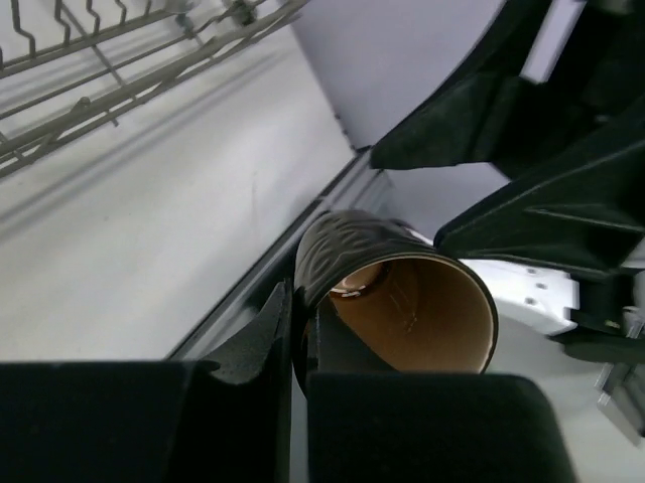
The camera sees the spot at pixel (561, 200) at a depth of 15 cm.
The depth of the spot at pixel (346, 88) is 66 cm.
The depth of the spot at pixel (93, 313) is 34 cm.
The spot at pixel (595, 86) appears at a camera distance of 17 cm.
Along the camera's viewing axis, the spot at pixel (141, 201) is 39 cm out.
